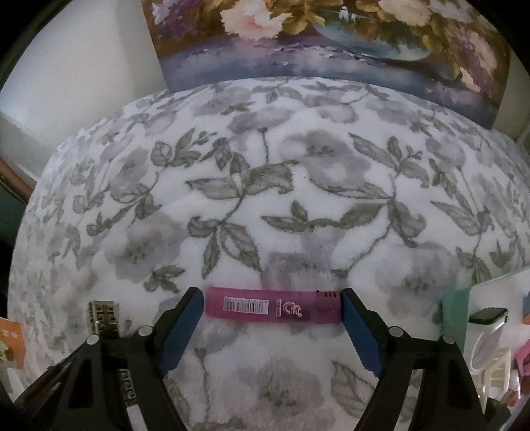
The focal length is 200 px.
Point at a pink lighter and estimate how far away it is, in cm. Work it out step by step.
Pixel: (272, 306)
Endpoints: (272, 322), (273, 290)
Size in pixels = √((273 - 272)² + (322 - 290)²) = 32 px
Physical size ≈ 1.8 cm
Distance from the camera = focal length × physical size / size in pixels = 200 × 1.8 / 32 = 11.2 cm
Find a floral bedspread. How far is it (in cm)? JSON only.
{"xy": [298, 186], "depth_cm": 14.6}
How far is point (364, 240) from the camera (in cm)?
12.6
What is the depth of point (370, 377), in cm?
9.3
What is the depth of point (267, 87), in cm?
20.9
